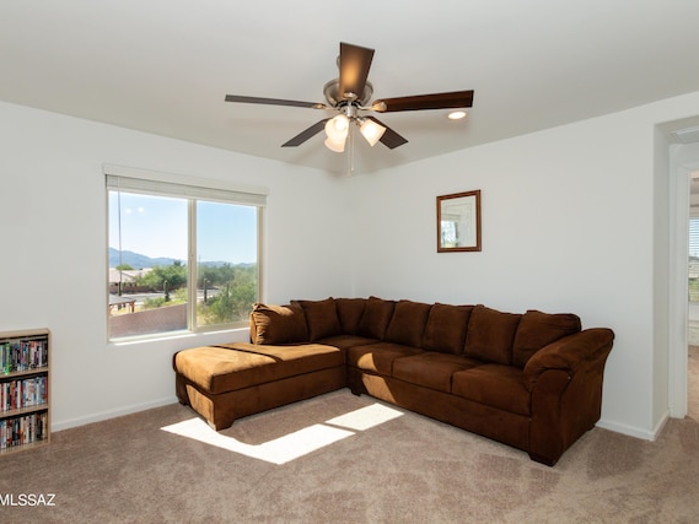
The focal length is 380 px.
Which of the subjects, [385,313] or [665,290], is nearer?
[665,290]

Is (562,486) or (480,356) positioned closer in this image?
(562,486)

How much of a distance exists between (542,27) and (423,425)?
9.16 ft

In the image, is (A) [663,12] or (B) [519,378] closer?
(A) [663,12]

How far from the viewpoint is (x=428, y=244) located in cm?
438

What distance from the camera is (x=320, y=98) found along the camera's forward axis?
8.95 feet

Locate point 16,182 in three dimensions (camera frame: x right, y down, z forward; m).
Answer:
(-2.50, -0.60, 2.82)

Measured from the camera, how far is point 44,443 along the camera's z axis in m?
2.73

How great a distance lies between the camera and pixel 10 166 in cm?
280

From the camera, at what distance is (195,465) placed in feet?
8.11

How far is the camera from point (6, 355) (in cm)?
264

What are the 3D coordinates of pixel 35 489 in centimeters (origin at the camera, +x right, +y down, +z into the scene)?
(-184, 133, 220)

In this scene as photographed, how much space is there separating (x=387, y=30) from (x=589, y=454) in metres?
2.97

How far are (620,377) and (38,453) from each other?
433cm

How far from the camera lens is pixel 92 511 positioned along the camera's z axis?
2010 mm

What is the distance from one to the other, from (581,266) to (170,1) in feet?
11.1

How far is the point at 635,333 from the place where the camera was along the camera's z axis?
2.97m

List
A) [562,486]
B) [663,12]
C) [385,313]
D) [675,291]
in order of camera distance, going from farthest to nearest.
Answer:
[385,313], [675,291], [562,486], [663,12]

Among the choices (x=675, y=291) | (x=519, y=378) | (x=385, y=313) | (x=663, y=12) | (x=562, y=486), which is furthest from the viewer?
(x=385, y=313)

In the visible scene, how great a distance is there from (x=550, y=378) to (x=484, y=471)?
2.37 feet

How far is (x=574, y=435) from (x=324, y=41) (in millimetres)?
3001

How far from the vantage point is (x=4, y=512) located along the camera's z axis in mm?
2007

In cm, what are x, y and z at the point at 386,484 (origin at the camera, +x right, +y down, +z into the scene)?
(22, 133, 229)
